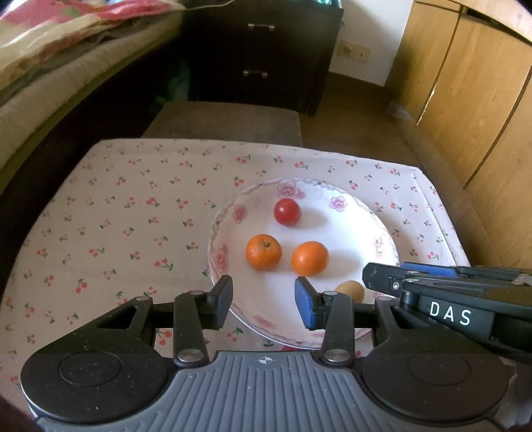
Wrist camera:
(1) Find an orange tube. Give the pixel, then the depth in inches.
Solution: Not in this picture.
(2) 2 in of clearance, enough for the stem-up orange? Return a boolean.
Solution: True
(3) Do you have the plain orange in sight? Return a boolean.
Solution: True
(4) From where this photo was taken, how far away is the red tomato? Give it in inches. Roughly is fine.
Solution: 10 in.
